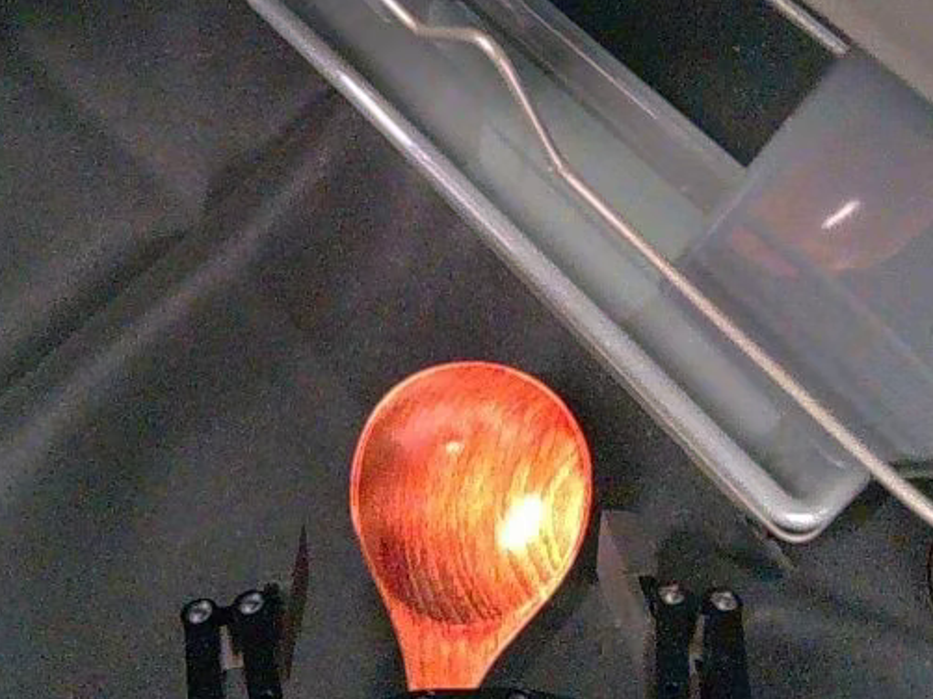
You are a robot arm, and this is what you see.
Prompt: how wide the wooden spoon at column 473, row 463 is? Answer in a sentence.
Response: It measures about 6.1 cm.

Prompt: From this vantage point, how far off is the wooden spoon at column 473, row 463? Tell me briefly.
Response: Somewhere near 18.6 cm.

